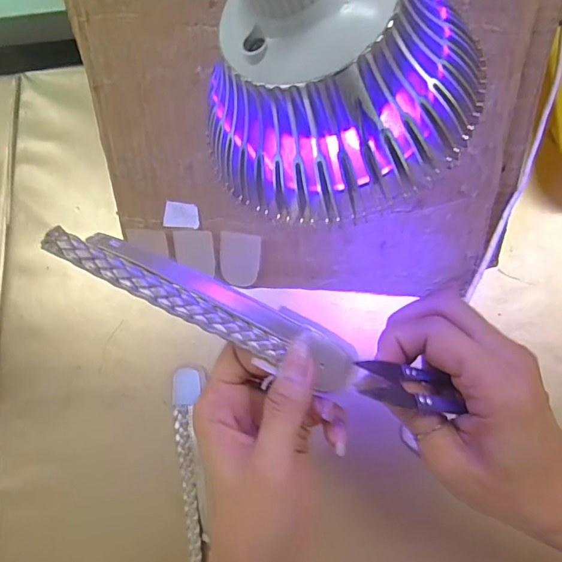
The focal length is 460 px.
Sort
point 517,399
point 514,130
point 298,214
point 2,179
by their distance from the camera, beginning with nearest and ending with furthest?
point 298,214 → point 517,399 → point 514,130 → point 2,179

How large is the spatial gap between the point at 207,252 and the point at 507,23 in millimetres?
256

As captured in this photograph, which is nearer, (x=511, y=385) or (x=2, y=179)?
(x=511, y=385)

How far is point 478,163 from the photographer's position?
12.62 inches

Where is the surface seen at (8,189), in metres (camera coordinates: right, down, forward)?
(-0.259, -0.087, 0.440)

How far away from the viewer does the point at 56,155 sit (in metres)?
0.439

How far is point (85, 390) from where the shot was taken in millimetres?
400

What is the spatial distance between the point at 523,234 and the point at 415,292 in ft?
0.325

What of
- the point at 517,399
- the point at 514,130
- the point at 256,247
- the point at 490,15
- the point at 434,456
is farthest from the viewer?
the point at 256,247

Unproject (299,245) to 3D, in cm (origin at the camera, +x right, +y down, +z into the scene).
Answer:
(1.5, -2.9, 37.1)

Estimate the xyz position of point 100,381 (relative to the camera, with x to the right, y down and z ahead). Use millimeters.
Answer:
(-155, 87, 400)

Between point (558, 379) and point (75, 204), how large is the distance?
1.425 feet

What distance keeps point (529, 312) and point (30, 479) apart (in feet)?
1.430

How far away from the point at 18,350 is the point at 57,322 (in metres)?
0.045

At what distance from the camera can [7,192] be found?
441 mm

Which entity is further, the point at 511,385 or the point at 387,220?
the point at 387,220

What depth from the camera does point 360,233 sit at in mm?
361

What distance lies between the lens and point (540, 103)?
314 millimetres

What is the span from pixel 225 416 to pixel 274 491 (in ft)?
0.153

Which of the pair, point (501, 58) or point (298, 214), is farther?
point (501, 58)

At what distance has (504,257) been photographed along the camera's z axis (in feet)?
1.219

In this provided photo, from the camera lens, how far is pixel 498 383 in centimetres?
19.2

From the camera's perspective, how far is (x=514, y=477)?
0.198 meters
